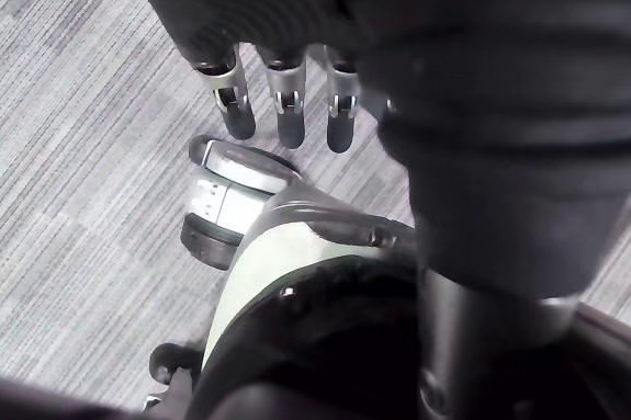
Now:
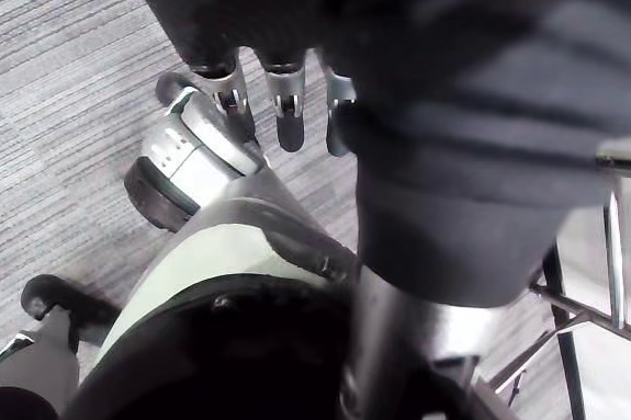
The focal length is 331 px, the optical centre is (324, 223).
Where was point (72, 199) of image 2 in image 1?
[160, 274]
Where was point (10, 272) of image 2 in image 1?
[134, 352]
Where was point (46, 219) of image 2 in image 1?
[146, 298]
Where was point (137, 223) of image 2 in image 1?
[216, 276]
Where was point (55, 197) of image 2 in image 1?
[146, 278]
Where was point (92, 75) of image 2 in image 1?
[138, 165]
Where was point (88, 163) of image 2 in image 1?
[161, 240]
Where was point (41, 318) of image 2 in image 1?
[168, 382]
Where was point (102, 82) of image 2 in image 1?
[148, 169]
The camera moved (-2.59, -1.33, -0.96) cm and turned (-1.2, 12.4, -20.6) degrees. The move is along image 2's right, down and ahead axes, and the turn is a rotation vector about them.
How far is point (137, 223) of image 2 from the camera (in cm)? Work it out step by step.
Same point in image 1: (216, 276)
Lens distortion: small
Without the rotation = (216, 276) rotated by (1.2, -12.4, 20.6) degrees = (119, 215)
Shift in x = 119 - 137 = -18 px
Pixels from centre = 119 - 324 = -205 px
Depth = (focal length * move right - pixels from centre * move ahead) / shift = (331 * (-2.59) - (-205) * (-0.96)) / (-18) = (-857.29 - 196.8) / (-18) = -1054.09 / (-18) = 58.6 cm
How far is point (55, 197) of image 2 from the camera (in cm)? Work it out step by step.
Same point in image 1: (146, 278)
Lens distortion: small
Without the rotation = (146, 278) rotated by (1.2, -12.4, 20.6) degrees = (33, 188)
Shift in x = 33 - 55 = -22 px
Pixels from centre = 33 - 324 = -291 px
Depth = (focal length * move right - pixels from centre * move ahead) / shift = (331 * (-2.59) - (-291) * (-0.96)) / (-22) = (-857.29 - 279.36) / (-22) = -1136.65 / (-22) = 51.7 cm
